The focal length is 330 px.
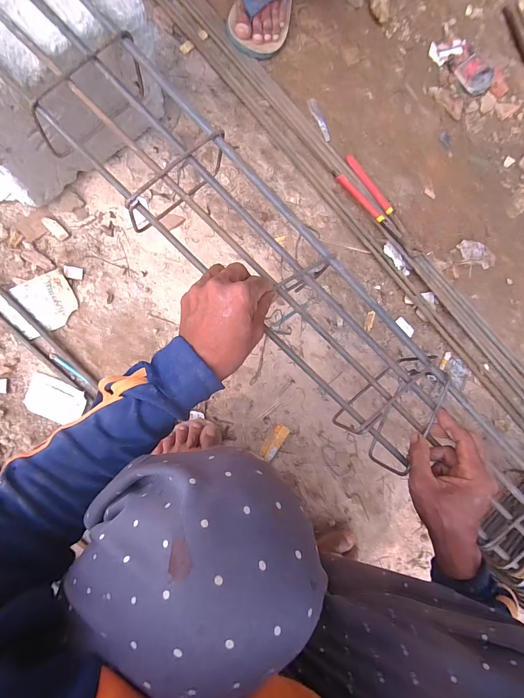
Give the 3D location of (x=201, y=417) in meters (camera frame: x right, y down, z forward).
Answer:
(-0.103, 0.116, 0.566)

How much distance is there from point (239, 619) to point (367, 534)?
0.564 metres

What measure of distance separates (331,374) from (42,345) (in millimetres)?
487

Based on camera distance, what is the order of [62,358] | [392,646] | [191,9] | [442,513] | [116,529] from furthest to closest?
[191,9]
[62,358]
[442,513]
[392,646]
[116,529]

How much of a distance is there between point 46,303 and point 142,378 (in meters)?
0.346

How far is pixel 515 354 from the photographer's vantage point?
674 millimetres

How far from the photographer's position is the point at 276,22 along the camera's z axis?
1.933ft

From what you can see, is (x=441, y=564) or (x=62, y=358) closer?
(x=441, y=564)

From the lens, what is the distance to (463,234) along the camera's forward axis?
0.677m

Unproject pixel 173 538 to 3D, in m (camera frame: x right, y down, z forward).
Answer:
(-0.043, 0.094, 0.165)

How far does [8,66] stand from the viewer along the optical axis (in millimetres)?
358

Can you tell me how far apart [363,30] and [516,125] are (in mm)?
372

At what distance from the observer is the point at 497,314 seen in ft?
2.191

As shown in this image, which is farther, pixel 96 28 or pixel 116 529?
pixel 96 28

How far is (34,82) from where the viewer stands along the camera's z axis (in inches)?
14.75

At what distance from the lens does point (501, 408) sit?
66.8cm

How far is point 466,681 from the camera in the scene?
0.755 ft

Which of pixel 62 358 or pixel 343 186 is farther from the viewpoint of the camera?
pixel 343 186

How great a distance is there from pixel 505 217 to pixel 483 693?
2.541ft

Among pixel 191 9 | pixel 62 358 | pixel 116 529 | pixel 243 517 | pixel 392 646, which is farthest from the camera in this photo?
pixel 191 9

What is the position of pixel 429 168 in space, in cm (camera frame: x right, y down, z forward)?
(33.1, -35.8, 66.3)

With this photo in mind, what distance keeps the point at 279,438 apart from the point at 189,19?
0.752 metres

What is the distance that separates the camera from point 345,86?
2.100 feet
